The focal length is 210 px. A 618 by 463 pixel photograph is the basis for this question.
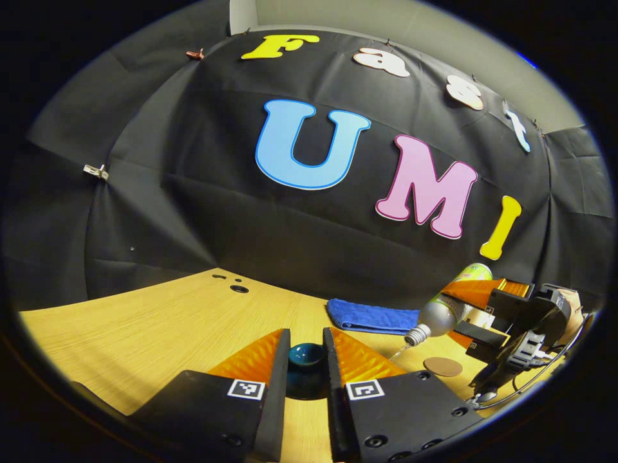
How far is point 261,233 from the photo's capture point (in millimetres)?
619

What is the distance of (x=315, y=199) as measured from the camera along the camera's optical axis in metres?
0.597

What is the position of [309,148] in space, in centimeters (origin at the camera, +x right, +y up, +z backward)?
(0.3, 28.8, -58.0)

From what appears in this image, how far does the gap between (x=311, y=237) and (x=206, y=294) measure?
0.349 meters

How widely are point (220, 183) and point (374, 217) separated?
1.626ft

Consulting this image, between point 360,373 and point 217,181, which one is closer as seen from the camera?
point 360,373

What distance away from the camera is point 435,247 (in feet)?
1.970

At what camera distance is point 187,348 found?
0.642 feet

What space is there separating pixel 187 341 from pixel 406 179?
0.716m

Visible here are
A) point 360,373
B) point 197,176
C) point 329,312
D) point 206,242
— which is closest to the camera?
point 360,373

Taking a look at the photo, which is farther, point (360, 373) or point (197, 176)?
point (197, 176)

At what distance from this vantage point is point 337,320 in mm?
445

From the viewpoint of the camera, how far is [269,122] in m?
0.563

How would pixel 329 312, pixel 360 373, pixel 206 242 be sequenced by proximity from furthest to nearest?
pixel 206 242 → pixel 329 312 → pixel 360 373

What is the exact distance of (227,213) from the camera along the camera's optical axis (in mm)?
606

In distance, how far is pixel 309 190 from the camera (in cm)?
59.2

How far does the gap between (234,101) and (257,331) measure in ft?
2.542

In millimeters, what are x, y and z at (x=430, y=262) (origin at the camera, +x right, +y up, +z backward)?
(422, -121, -610)

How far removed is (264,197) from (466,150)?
2.611 feet

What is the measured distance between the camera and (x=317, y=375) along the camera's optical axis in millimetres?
92

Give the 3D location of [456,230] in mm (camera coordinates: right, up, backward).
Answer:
(518, 6, -582)

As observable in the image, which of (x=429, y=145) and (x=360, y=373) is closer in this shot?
(x=360, y=373)

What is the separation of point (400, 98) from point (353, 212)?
0.573 meters
